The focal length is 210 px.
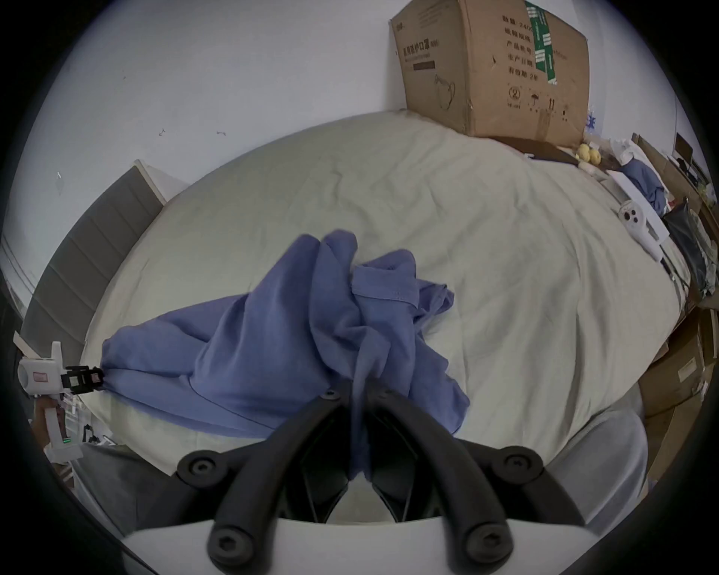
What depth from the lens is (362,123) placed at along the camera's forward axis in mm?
643

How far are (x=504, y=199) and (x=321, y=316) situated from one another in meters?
0.293

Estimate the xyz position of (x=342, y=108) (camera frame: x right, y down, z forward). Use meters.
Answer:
(-0.080, -0.856, 0.776)

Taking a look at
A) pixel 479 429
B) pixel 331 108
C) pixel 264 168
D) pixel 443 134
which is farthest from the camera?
pixel 331 108

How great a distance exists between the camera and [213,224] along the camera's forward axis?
0.375 m

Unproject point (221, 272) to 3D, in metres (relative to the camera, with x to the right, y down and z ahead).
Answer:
(-0.201, -0.022, 0.267)

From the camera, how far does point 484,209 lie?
237 millimetres

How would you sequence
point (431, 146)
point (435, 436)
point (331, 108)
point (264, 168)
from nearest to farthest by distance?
point (435, 436) → point (431, 146) → point (264, 168) → point (331, 108)

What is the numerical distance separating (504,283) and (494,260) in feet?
0.093

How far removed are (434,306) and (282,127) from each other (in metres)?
1.116

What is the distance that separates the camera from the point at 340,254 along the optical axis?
0.186 meters

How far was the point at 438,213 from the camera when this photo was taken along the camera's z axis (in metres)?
0.246

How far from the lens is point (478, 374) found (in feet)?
0.454

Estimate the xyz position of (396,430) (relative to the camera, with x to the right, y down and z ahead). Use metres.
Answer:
(0.013, 0.050, 0.064)

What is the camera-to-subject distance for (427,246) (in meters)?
0.218

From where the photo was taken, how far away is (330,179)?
1.160 ft

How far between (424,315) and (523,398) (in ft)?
0.354

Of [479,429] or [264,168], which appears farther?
[264,168]

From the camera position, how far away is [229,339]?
5.90 inches

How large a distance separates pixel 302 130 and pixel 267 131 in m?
0.180

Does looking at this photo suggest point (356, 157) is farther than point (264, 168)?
No

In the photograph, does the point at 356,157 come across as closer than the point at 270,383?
No

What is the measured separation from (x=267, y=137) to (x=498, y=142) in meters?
1.006
